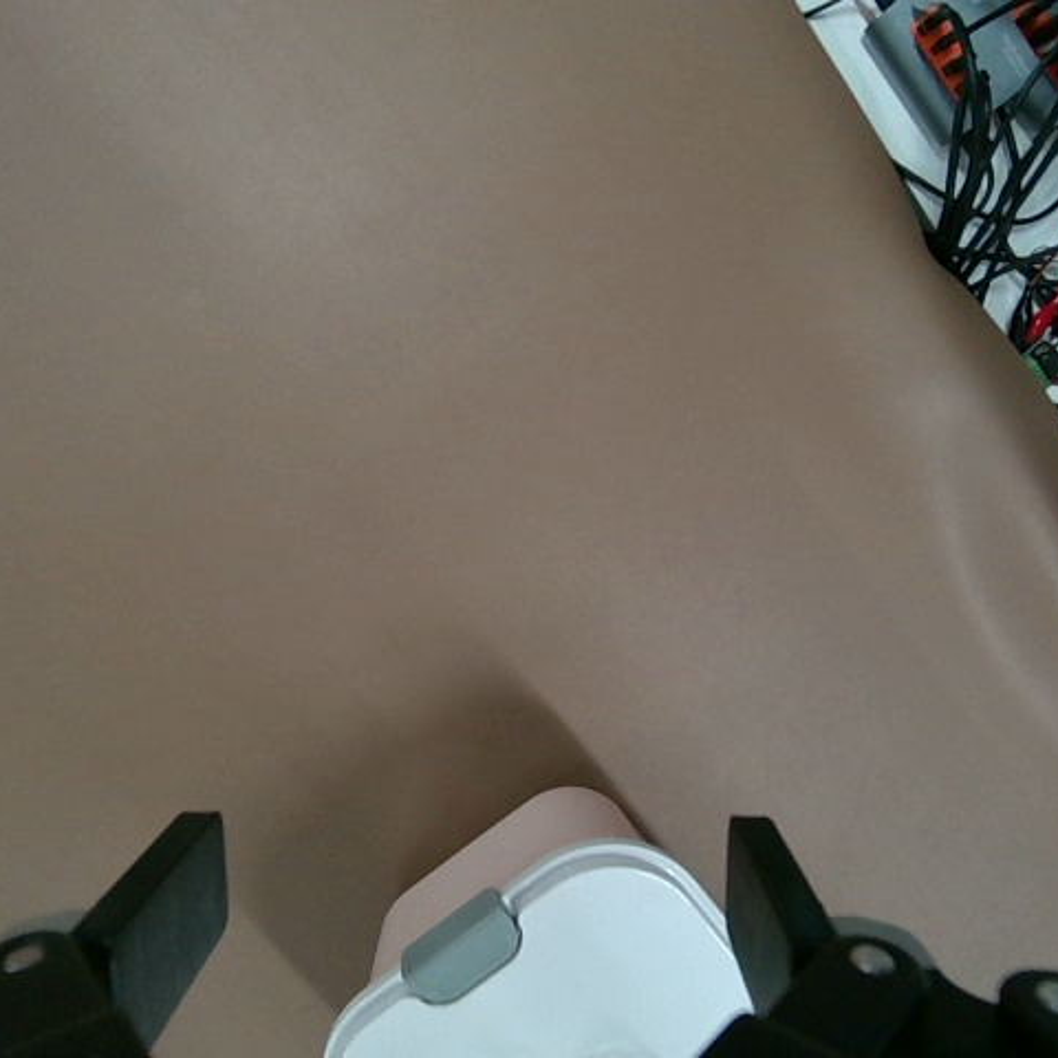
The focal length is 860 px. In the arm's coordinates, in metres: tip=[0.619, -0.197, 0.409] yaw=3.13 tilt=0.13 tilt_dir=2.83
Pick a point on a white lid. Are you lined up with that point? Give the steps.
White lid: at (622, 970)
Spot straight below the gripper: (438, 555)
Offset right in the picture ≈ 0.089 m
Offset up in the picture ≈ -0.208 m
Picture right, in the arm's axes = (cos(yaw), sin(yaw)) = (cos(3.13), sin(3.13)) = (-1.000, 0.012)
Picture up, in the arm's axes = (-sin(yaw), cos(yaw)) = (-0.012, -1.000)
Move = offset right * picture right + offset up * picture up = 0.089 * (-1.000, 0.012) + (-0.208) * (-0.012, -1.000) = (-0.087, 0.209) m
Target = tip + move = (0.619, -0.197) + (-0.087, 0.209) = (0.532, 0.012) m
Distance to move = sqrt((-0.087)^2 + 0.209^2) = 0.226 m
Lined up (within 0.02 m)? 0.226 >= 0.02, so no
